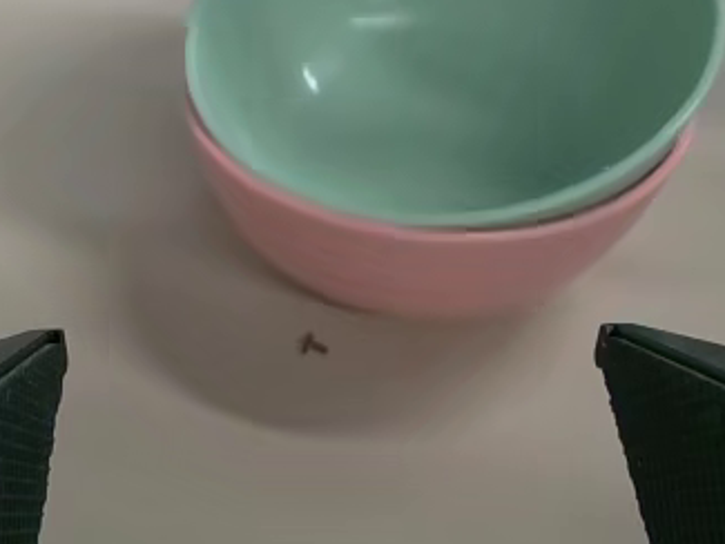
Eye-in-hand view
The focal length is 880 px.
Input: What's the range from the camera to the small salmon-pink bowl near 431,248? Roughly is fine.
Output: ~0.20 meters
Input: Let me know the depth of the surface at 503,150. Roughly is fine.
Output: ~0.28 meters
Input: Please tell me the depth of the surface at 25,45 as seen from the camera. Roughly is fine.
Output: ~0.35 meters
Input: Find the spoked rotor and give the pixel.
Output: spoked rotor not found
